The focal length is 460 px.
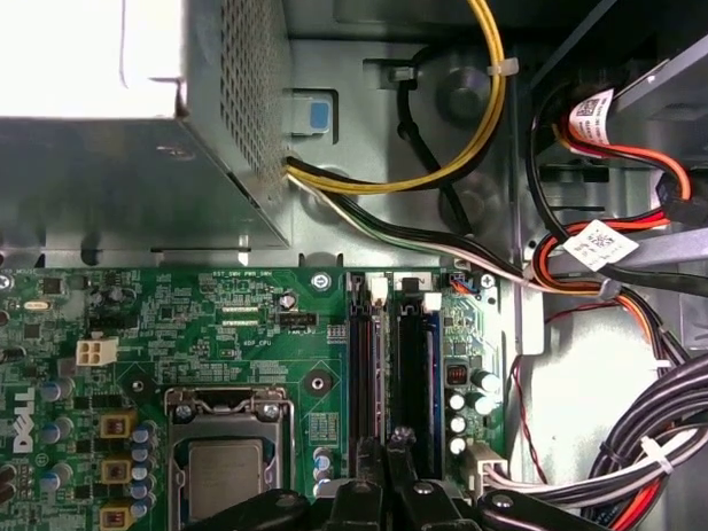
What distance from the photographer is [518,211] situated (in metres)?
0.211

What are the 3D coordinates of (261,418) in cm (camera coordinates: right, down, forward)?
(-3.9, 6.4, 18.9)

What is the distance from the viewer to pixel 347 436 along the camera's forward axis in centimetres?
18.8

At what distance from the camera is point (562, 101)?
157mm

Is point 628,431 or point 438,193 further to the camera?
point 438,193

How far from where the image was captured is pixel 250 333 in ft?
0.635

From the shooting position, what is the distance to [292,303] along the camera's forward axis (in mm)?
195

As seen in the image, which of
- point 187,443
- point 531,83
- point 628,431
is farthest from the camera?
point 531,83

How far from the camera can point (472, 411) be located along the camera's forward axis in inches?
7.49

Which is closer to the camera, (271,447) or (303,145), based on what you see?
(271,447)

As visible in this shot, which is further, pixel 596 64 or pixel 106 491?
pixel 106 491

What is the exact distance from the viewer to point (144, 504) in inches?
7.11

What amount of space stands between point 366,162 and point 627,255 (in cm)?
11.9

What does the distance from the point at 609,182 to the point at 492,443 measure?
0.131m

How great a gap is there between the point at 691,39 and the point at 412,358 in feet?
0.439

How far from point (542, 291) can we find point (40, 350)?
0.723 feet

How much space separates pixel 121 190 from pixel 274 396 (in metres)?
0.121

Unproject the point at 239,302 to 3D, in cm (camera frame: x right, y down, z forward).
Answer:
(-4.9, 1.6, 19.5)

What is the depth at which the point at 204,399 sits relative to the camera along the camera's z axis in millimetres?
188

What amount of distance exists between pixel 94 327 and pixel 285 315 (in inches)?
3.11

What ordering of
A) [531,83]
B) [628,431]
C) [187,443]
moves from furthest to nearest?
[531,83] → [187,443] → [628,431]

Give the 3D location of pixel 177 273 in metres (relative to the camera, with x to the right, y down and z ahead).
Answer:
(-0.075, 0.003, 0.194)

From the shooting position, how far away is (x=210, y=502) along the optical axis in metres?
0.182
